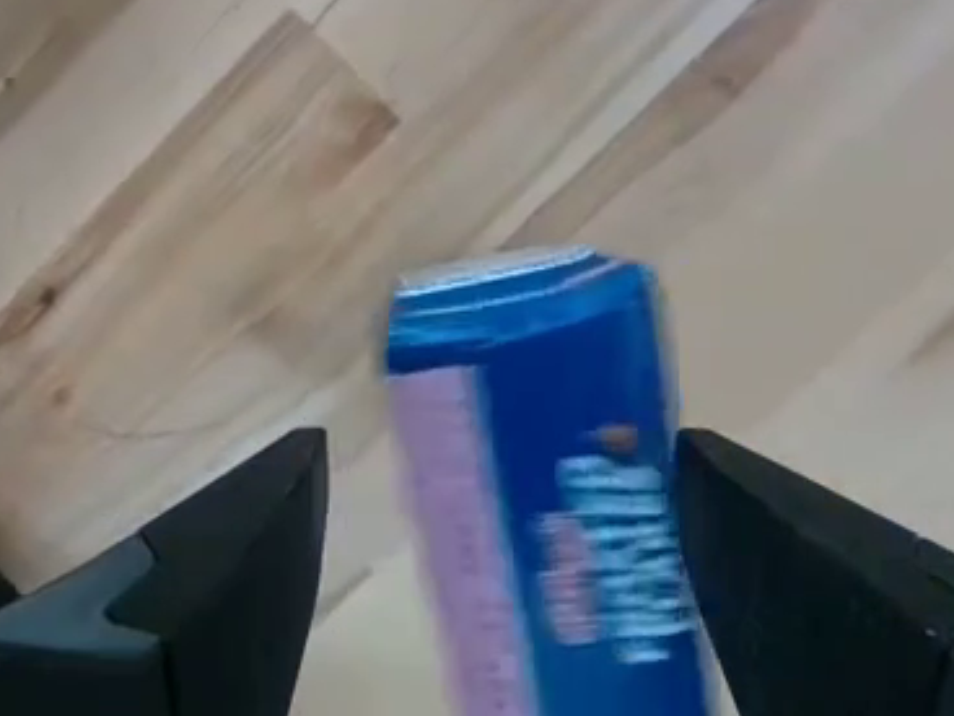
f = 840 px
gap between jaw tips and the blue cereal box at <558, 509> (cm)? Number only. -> 1.2
